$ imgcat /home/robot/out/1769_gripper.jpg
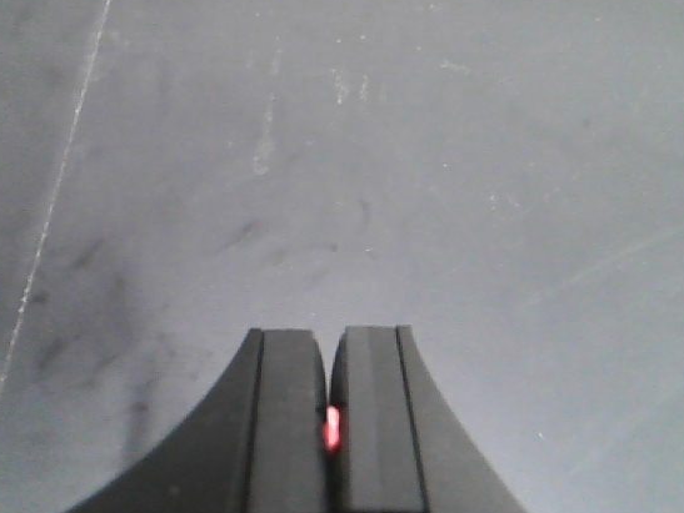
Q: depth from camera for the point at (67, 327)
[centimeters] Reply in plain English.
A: 19.6 centimeters, roughly.
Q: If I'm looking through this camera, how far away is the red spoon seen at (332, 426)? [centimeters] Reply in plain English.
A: 8.8 centimeters from the camera.
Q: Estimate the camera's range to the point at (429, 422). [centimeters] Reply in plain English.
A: Roughly 8.8 centimeters.
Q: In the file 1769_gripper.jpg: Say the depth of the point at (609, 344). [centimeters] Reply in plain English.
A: The depth is 26.7 centimeters.
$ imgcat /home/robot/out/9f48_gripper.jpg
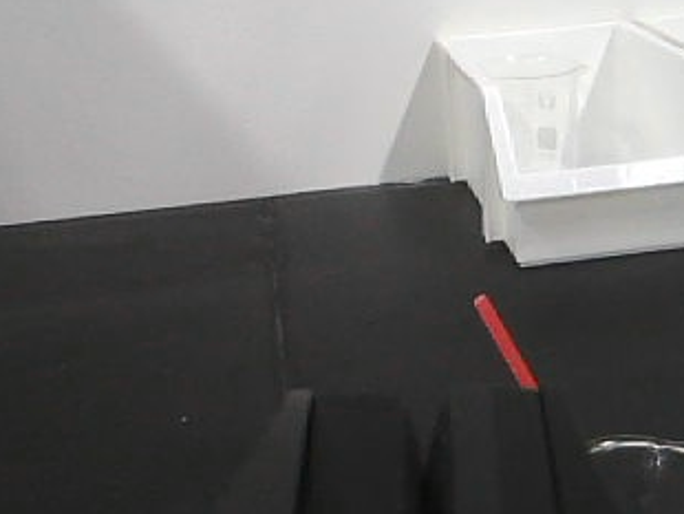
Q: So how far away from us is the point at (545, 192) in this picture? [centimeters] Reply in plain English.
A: About 62.7 centimeters.
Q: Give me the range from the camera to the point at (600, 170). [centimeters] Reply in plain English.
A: 63.1 centimeters from the camera.
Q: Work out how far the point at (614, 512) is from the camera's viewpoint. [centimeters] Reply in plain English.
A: Roughly 9.2 centimeters.
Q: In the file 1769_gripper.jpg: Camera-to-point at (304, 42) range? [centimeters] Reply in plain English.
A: The point at (304, 42) sits about 25.3 centimeters away.
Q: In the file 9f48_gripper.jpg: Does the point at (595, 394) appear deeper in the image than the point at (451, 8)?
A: No.
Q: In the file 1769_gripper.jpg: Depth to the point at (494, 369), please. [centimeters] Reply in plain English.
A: 24.5 centimeters.
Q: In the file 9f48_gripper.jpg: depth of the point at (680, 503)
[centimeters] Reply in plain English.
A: Around 33.8 centimeters.
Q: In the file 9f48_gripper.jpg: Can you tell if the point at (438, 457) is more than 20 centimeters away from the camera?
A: No.
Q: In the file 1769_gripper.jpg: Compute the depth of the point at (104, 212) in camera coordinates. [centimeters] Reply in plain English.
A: Estimated at 20.8 centimeters.
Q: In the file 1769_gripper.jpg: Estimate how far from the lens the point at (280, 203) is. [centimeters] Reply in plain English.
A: I'd say 23.2 centimeters.
